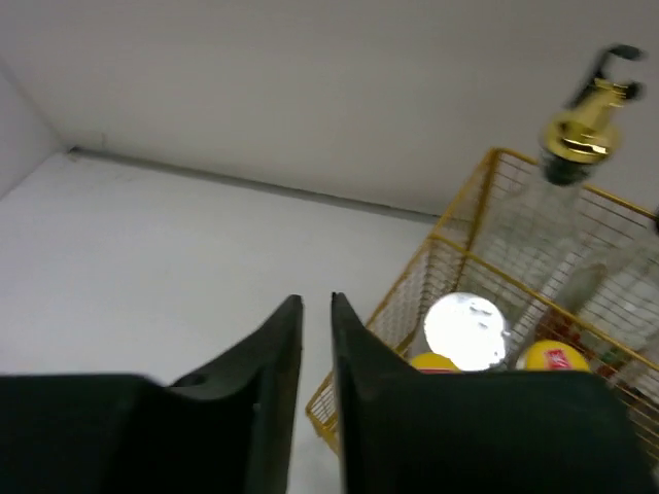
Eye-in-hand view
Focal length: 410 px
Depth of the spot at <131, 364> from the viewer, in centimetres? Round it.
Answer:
Approx. 47 cm.
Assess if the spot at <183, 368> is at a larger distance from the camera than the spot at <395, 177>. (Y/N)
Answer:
N.
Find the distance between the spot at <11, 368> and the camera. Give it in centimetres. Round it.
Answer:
Approx. 48 cm.
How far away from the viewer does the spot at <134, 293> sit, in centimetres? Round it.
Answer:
Approx. 54 cm.
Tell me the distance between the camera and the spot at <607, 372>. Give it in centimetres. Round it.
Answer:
Approx. 27 cm.
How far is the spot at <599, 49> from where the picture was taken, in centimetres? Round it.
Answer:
Approx. 36 cm.
